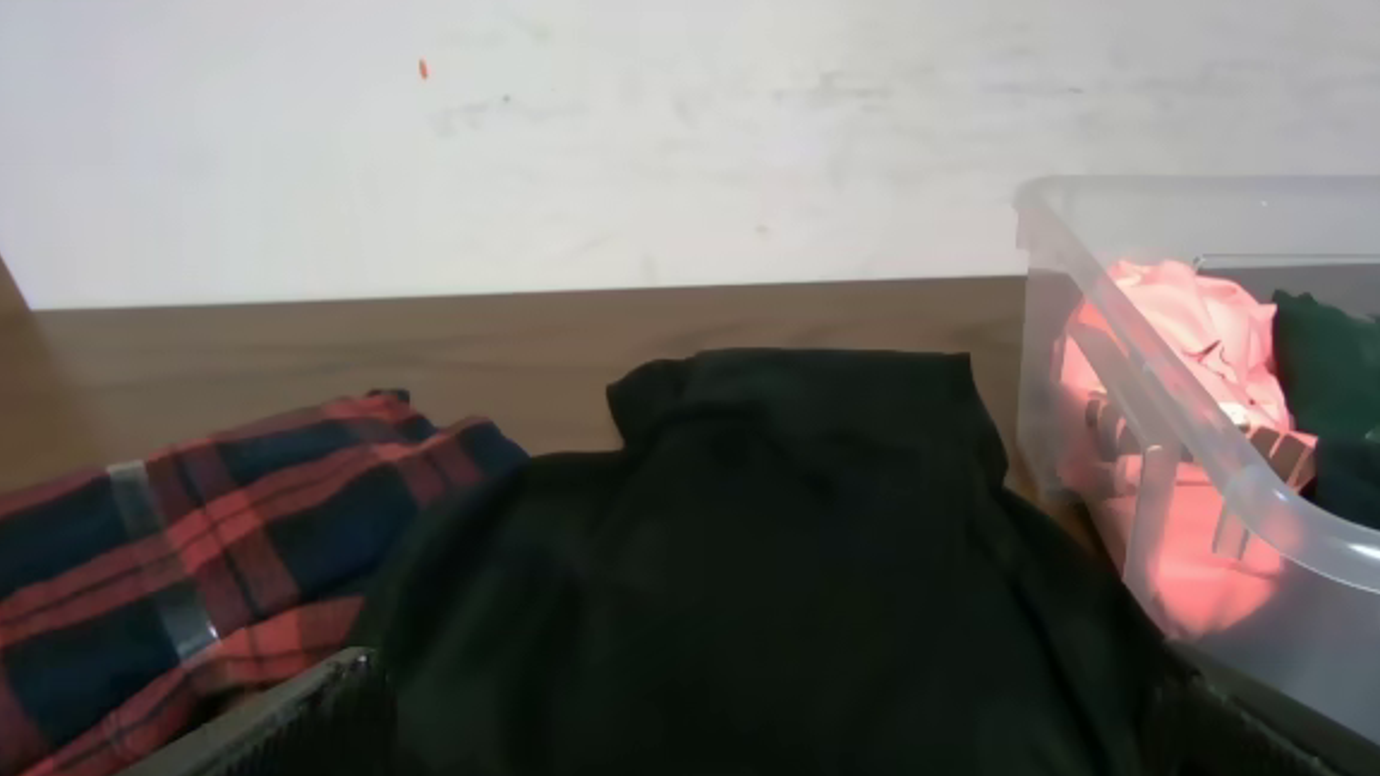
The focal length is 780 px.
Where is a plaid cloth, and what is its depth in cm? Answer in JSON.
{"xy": [176, 566], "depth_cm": 27.5}
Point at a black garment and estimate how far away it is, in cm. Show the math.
Position in the image: (755, 635)
Edge pixels: (374, 593), (1124, 593)
Size in the image = 1124 - 374 = 750 px
Real size: about 26.7 cm
Distance = focal length * real size / size in the image = 780 * 26.7 / 750 = 27.8 cm
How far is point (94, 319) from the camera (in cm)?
57.9
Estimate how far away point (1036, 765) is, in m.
0.236
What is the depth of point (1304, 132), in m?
0.572
